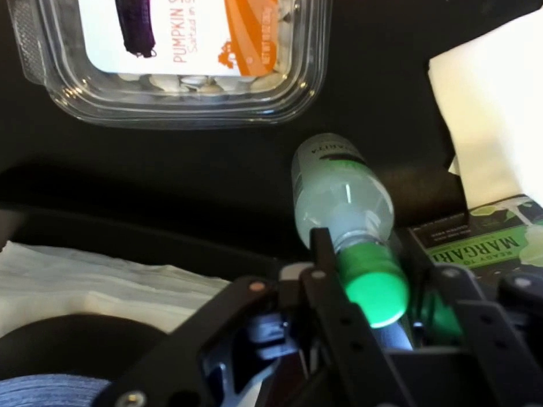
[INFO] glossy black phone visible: 0.
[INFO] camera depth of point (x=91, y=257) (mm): 262
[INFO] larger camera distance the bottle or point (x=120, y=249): point (x=120, y=249)
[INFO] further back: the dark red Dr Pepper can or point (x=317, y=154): Not visible.
